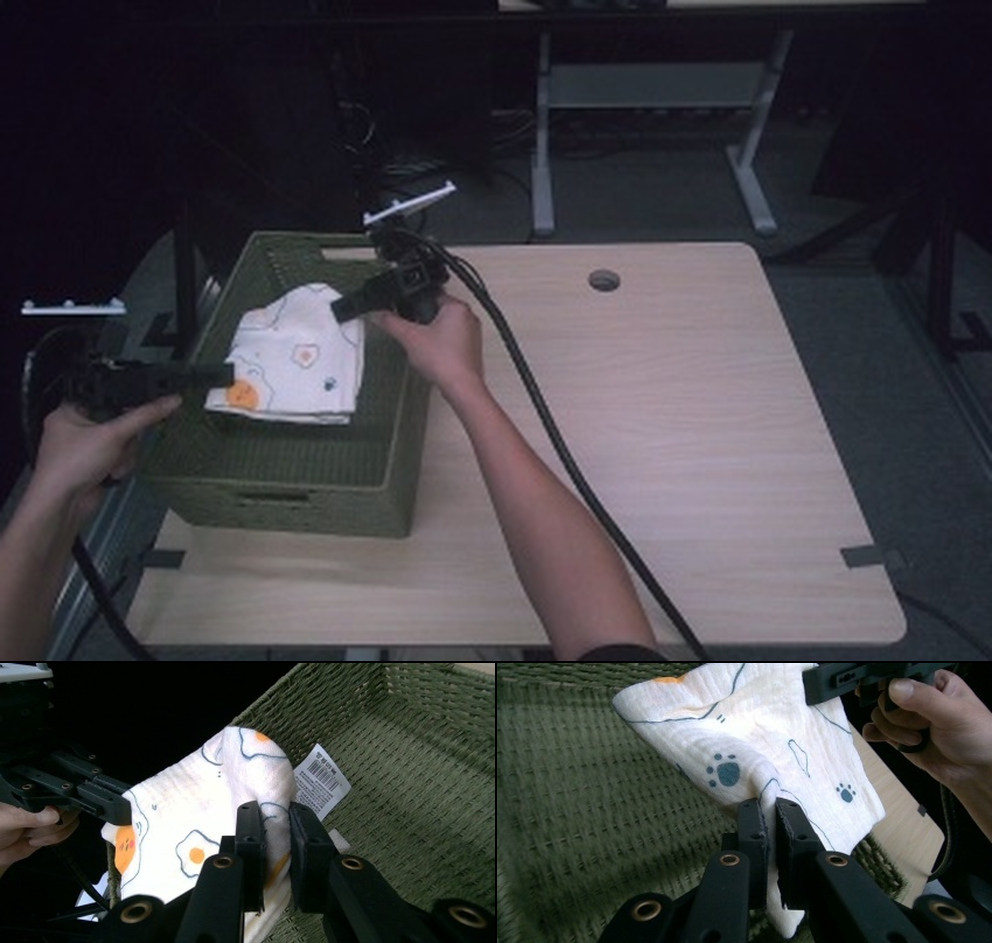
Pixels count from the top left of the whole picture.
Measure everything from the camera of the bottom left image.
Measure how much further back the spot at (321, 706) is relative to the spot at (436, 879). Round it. roughly 0.09 m
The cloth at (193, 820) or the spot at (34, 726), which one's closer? the cloth at (193, 820)
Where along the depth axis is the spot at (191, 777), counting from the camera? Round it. roughly 0.17 m
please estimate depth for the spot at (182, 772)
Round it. roughly 0.18 m
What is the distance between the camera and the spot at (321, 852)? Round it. roughly 0.07 m
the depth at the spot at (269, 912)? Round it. roughly 0.09 m
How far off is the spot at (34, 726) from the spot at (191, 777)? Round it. roughly 0.15 m
